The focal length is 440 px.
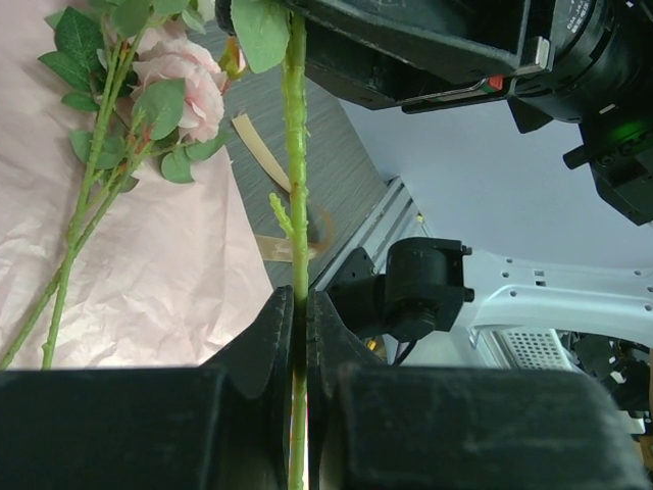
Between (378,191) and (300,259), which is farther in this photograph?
(378,191)

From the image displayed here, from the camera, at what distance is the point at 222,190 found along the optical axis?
1.348 feet

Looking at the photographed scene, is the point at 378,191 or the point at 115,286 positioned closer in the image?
the point at 115,286

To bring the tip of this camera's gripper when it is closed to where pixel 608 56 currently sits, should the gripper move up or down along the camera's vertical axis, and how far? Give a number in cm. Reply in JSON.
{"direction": "up", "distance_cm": 10.2}

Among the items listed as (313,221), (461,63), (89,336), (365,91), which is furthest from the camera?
(313,221)

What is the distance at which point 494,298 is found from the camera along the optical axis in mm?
392

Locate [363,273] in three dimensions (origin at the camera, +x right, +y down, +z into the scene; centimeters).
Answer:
(4.5, 3.5, 54.9)

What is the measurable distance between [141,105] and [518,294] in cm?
34.9

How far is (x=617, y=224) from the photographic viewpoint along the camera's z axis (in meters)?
0.643

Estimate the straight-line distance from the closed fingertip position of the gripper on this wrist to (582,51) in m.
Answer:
0.160

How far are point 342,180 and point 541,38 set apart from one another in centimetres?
45.2

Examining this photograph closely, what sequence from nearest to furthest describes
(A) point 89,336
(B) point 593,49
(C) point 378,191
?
(B) point 593,49 → (A) point 89,336 → (C) point 378,191

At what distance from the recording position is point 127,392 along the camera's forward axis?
32mm

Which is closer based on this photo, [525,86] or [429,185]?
[525,86]

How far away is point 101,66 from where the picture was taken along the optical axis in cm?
33.7

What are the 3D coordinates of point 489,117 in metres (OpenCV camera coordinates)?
(0.230, -0.180, 0.635)

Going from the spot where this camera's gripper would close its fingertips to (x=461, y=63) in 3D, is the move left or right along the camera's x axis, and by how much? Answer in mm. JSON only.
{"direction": "right", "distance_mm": 52}

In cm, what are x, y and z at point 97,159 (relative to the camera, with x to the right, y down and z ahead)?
(-16.4, -6.1, 30.7)

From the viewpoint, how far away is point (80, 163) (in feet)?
1.022

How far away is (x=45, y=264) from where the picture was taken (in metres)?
0.276

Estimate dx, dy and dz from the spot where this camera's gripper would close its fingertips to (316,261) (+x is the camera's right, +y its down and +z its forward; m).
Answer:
(-0.001, 0.000, 0.347)

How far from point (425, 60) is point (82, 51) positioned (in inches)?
12.18

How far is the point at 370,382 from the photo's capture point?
3.9cm

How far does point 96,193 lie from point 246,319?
0.159m

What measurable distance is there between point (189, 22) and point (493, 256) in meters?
0.352

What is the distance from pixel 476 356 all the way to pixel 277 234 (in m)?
0.457

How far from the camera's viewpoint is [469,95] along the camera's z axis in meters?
0.165
